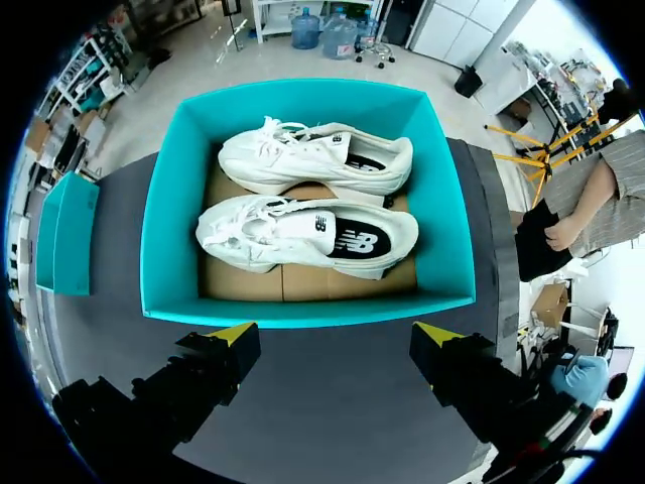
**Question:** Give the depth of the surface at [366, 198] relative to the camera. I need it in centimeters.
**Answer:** 29.0 centimeters

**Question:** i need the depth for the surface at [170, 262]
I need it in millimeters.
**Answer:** 216 millimeters

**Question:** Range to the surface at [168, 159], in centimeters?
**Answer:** 19.8 centimeters

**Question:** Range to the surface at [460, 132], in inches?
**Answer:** 53.8 inches

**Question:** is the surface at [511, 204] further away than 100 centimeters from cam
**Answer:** yes

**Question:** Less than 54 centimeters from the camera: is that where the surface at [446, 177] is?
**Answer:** yes

